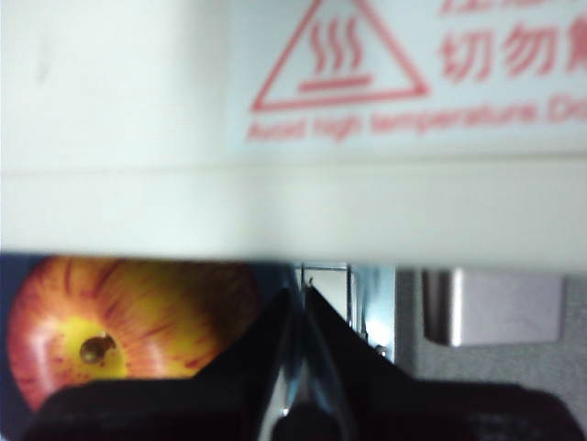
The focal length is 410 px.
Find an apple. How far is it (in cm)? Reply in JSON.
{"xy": [90, 319], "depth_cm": 11.2}
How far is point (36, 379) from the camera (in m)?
0.115
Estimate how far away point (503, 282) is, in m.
0.083
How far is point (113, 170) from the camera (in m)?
0.060
